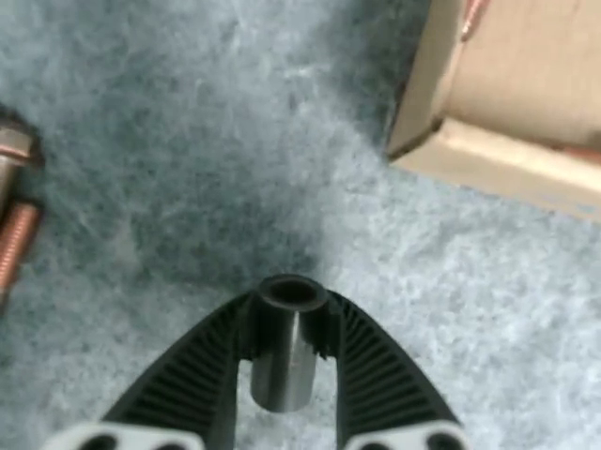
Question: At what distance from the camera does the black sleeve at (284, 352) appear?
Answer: Roughly 0.103 meters.

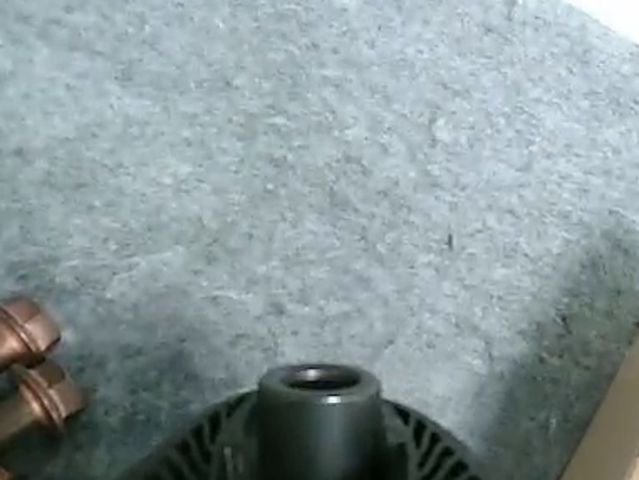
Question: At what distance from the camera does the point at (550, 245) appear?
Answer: Roughly 0.264 meters.

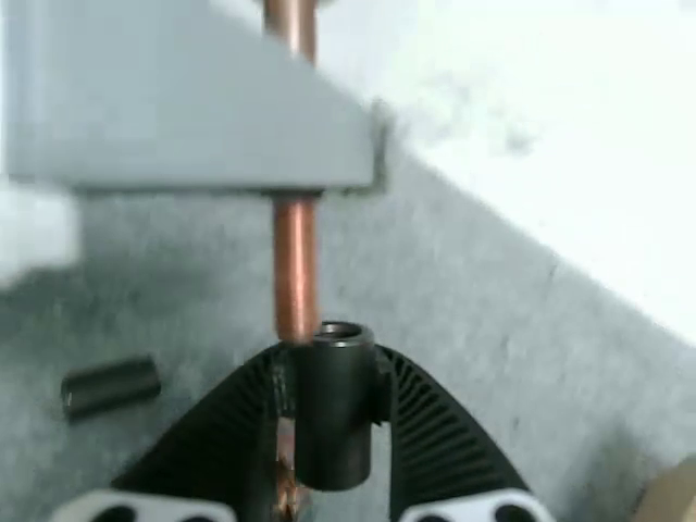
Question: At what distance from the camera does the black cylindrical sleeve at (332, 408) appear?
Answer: Roughly 0.110 meters.

